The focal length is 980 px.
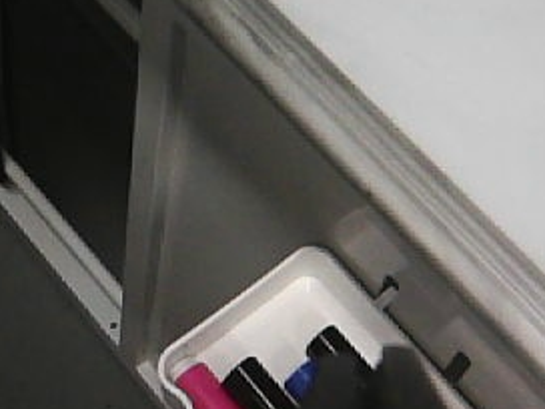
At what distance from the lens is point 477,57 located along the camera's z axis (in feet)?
0.889

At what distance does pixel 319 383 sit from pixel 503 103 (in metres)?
0.181

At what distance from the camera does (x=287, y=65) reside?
0.937ft

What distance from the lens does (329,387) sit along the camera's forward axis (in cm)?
10.2

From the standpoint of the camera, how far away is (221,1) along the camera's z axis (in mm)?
295

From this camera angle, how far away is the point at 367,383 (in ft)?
0.341

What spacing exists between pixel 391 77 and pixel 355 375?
18.8 centimetres

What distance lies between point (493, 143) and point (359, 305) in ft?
0.543

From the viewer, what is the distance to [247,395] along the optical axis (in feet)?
1.329

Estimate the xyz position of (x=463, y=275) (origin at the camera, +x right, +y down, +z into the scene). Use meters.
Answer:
(0.053, 0.020, 0.267)

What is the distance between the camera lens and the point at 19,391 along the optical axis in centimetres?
105.6

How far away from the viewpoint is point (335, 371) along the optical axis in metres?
0.107

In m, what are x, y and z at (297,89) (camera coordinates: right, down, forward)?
(0.007, -0.033, 0.283)

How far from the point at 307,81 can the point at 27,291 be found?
0.884 metres

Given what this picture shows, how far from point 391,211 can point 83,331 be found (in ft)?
2.836

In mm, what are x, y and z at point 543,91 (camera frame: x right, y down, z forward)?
(74, -31, 261)

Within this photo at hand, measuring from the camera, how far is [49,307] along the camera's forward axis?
1.107 meters

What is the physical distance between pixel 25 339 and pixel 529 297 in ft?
2.932
